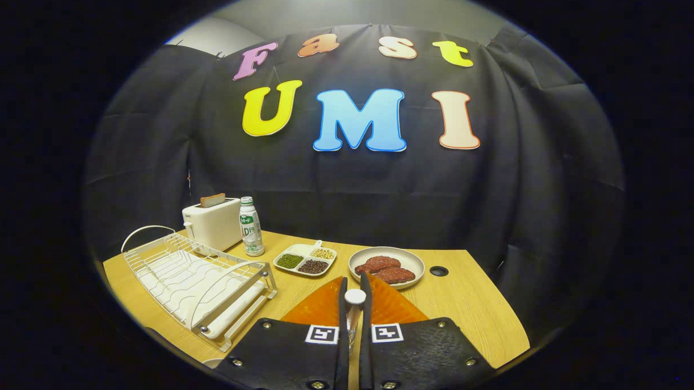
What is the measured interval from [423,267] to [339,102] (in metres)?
0.711

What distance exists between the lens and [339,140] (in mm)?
675

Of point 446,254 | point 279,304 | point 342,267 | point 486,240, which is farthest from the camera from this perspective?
point 486,240

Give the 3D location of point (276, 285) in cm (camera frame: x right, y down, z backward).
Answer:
(-16.7, 23.6, -36.1)

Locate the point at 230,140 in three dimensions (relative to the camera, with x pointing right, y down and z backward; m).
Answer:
(-0.560, -0.306, -0.731)

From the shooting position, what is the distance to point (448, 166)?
604mm

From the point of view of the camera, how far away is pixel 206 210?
1.376 feet

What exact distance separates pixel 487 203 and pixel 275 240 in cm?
82.6

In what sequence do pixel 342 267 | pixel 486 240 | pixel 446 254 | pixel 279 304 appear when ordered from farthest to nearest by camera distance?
1. pixel 486 240
2. pixel 446 254
3. pixel 342 267
4. pixel 279 304

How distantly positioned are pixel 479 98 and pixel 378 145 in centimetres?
52.7

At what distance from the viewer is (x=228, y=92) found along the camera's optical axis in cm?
70.5

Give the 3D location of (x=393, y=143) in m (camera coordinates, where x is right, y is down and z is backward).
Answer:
(0.167, -0.216, -0.640)

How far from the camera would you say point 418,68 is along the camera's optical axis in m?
0.577

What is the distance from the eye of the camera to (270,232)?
2.339 feet

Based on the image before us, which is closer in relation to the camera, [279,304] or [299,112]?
[279,304]

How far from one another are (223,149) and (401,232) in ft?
3.012

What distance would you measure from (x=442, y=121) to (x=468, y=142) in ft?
0.451

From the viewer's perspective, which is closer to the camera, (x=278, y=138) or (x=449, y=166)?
(x=449, y=166)

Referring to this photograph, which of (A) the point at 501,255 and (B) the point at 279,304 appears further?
(A) the point at 501,255

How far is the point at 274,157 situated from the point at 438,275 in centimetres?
75.7

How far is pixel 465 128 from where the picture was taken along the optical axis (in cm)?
56.8

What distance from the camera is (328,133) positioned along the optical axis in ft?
2.225

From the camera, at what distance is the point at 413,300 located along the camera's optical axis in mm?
308
